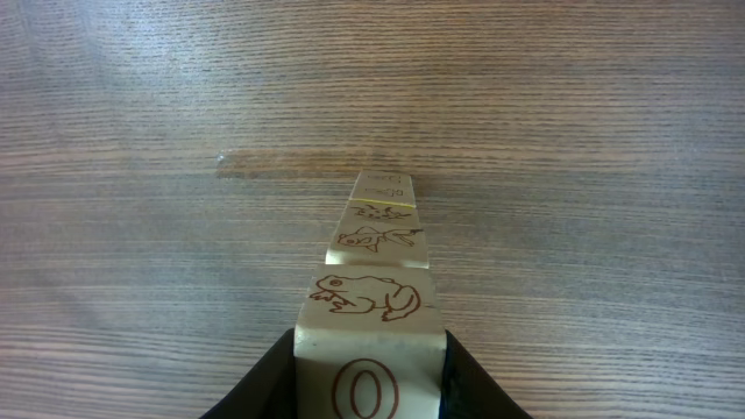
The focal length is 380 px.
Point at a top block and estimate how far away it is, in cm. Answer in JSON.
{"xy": [381, 186], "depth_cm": 18.7}
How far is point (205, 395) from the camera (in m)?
0.290
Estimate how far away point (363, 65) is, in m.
0.205
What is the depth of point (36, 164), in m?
0.238
